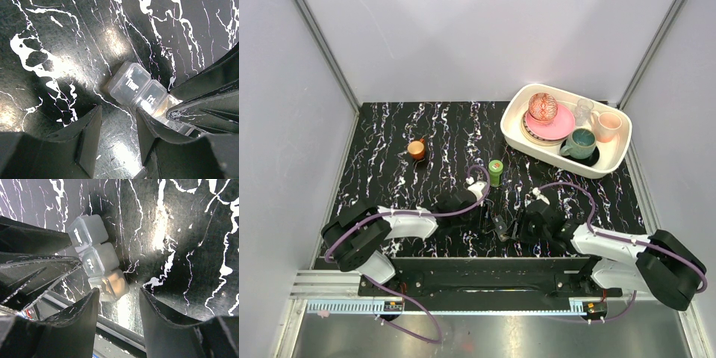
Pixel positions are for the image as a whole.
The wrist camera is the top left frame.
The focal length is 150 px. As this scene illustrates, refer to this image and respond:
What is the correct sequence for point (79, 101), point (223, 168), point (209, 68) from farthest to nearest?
point (209, 68), point (79, 101), point (223, 168)

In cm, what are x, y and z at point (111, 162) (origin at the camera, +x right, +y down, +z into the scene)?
(-1.0, 8.4, 17.0)

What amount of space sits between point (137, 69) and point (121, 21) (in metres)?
0.057

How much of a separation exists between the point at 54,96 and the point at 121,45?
8.4 cm

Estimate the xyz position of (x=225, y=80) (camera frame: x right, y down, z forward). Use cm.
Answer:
(11.5, -1.1, 15.7)

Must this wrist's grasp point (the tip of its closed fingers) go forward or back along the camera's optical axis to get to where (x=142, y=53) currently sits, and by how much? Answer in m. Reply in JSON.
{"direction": "forward", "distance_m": 0.020}

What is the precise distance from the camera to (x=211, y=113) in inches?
5.46

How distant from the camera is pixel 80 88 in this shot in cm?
14.0

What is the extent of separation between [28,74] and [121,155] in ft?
0.432

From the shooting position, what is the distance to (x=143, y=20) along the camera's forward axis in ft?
0.534

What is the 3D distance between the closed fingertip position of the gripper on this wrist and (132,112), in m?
0.031

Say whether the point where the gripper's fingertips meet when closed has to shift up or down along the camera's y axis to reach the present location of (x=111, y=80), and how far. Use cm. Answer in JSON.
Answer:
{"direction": "up", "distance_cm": 3.0}

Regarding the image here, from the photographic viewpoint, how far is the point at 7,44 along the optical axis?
0.108m

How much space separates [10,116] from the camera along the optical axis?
0.115 m

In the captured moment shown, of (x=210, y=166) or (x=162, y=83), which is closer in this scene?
(x=210, y=166)

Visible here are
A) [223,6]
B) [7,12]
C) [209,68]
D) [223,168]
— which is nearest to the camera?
[223,168]

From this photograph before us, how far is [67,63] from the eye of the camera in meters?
0.131

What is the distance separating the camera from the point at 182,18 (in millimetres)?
192

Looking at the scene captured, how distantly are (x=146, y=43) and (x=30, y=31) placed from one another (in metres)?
0.117

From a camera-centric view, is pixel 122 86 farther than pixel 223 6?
No

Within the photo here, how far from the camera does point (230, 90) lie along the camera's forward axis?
0.401 feet

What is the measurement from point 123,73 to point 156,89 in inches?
1.64

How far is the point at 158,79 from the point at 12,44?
0.504 ft

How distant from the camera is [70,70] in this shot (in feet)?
0.435

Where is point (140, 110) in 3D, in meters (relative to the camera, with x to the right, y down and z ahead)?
(0.018, 0.018, 0.131)

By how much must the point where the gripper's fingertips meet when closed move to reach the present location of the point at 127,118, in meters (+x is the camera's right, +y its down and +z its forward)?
(0.011, 0.013, 0.023)
